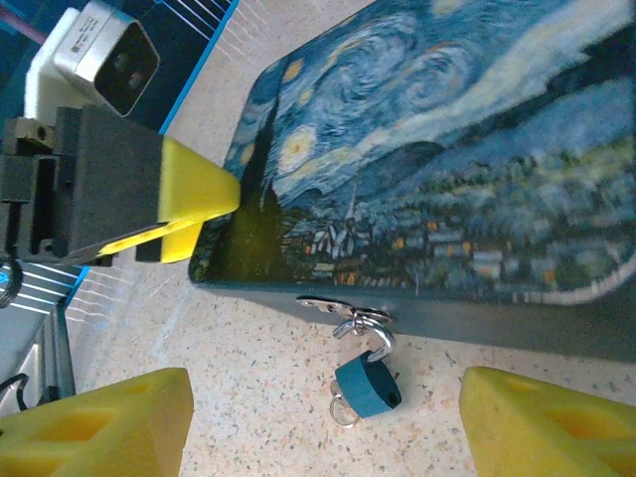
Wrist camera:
**I want to know how far the spot at 539,397 is from the camera. In cm, please.**
7.3 centimeters.

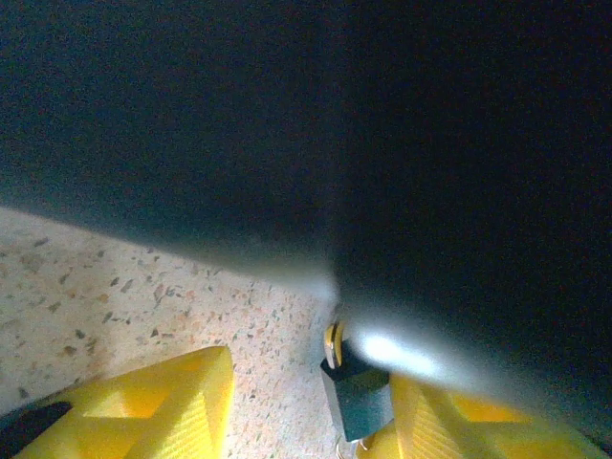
**I want to know how far the spot at 177,363 is from the camera. In cm, please.**
7.9 centimeters.

